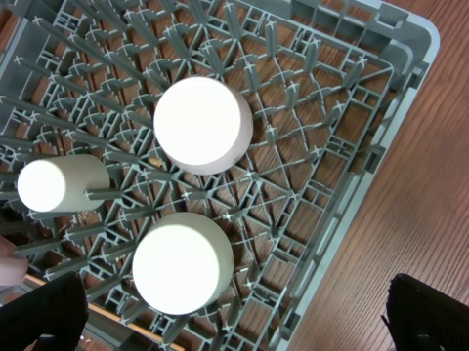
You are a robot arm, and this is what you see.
(1) Tell me how much farther the gripper must advance to line up with the wooden stick. Roughly is fine. Reply in plain English.
Solution: 9 in from the fingertips.
(2) What side-to-side motion aligns the claw with the wooden stick? Roughly is fine. Reply in plain English.
Solution: 6 in to the left.
(3) Tell me whether the wooden stick is above or below the gripper axis in the wrist view, and how far. Roughly is fine. Reply in plain English.
Solution: Go 11 in down.
